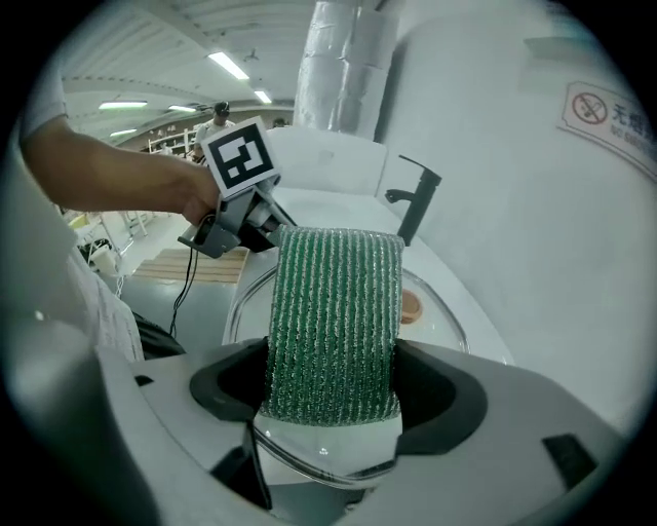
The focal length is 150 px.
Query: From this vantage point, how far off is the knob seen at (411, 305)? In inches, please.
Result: about 5.1 inches
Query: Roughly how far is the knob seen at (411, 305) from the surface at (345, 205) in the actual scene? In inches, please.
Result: about 18.1 inches
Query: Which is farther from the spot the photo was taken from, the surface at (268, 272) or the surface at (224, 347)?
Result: the surface at (268, 272)
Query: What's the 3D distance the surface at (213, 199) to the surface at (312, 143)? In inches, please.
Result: about 22.0 inches
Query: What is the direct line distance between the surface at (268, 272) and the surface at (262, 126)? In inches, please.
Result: about 7.1 inches
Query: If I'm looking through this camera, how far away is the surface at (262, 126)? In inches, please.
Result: about 4.5 inches
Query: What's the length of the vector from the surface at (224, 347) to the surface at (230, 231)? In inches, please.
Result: about 5.6 inches
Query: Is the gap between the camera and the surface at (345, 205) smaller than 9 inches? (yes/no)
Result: no
